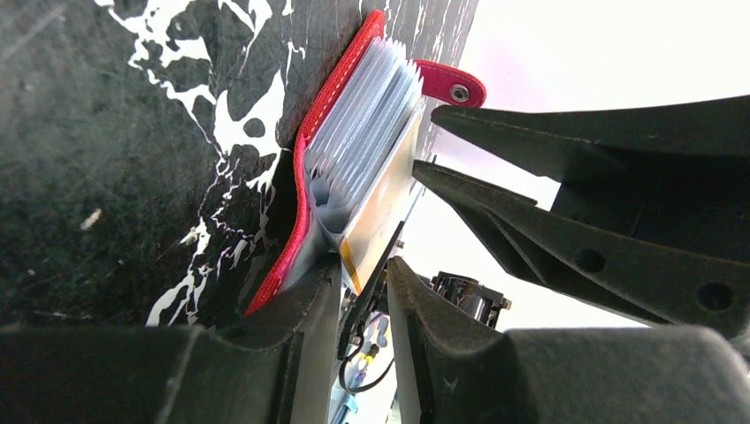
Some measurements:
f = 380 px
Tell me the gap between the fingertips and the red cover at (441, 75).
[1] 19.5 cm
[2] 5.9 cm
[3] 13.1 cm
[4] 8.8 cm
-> 4
